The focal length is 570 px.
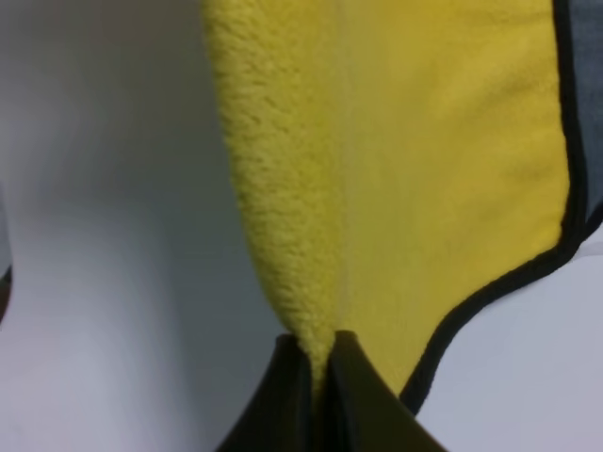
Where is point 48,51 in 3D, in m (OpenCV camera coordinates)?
(-0.110, -0.076, 0.250)

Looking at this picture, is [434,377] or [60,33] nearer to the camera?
[60,33]

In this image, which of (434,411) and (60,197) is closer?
(60,197)

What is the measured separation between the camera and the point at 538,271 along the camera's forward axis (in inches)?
12.47

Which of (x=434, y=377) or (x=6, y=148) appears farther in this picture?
(x=434, y=377)

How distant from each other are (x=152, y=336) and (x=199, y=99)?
4.51 inches

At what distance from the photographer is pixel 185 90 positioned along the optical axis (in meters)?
0.27

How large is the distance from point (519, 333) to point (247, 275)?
0.16m

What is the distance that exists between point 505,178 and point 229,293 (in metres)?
0.16

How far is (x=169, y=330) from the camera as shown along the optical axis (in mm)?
277

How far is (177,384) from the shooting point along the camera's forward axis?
0.921 feet

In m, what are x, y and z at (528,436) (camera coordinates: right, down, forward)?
(0.130, 0.121, 0.334)

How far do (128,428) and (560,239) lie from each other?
247mm

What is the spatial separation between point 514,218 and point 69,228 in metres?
0.23

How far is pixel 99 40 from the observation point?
0.26m

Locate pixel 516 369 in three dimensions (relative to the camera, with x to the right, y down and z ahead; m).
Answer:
(0.121, 0.081, 0.328)

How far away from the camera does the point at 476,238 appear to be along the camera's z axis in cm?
30.1

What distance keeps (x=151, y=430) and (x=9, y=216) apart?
0.12m

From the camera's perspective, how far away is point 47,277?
10.26 inches

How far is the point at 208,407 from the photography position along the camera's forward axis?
286mm

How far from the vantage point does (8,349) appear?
25.9 centimetres
